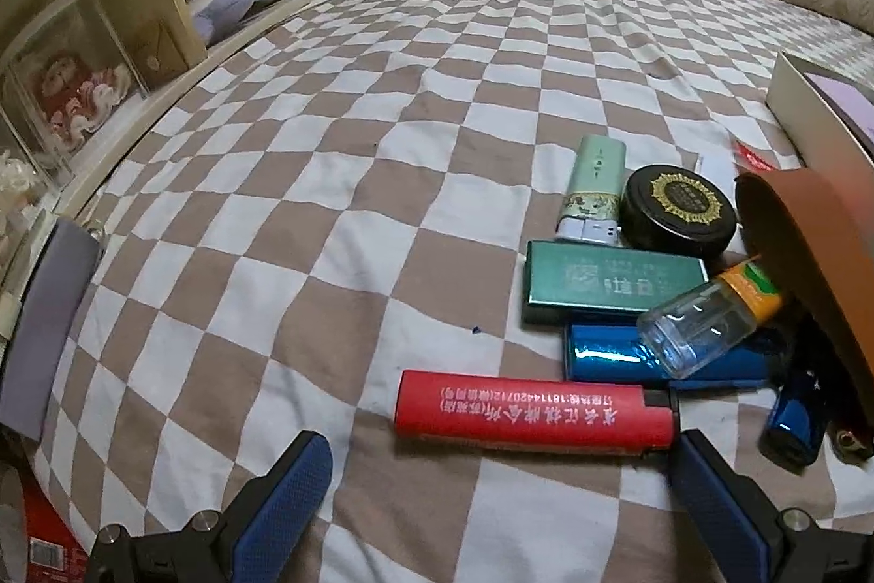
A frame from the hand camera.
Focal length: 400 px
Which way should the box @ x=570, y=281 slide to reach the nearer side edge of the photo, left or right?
right

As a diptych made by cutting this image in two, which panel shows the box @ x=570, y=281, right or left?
right

